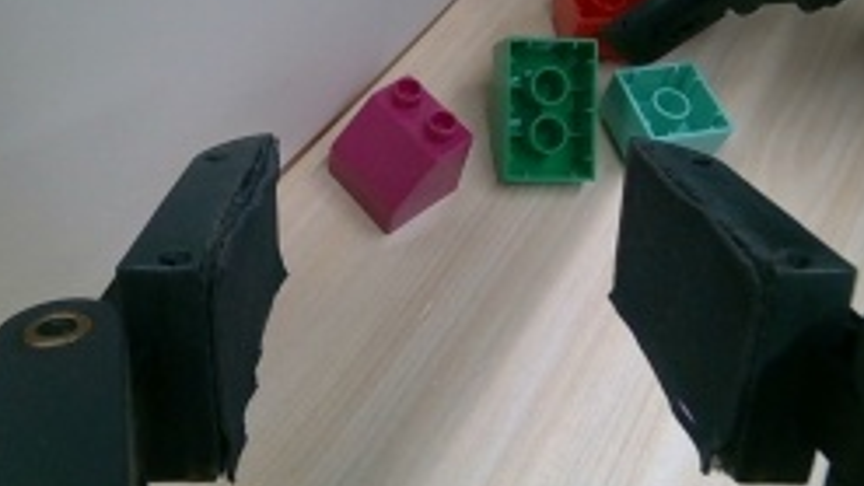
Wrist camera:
How wide does the magenta brick measure? Give it in centimeters.
About 4.3 centimeters across.
What depth does the camera see the magenta brick at? Give it in centimeters.
The camera is 23.4 centimeters from the magenta brick.
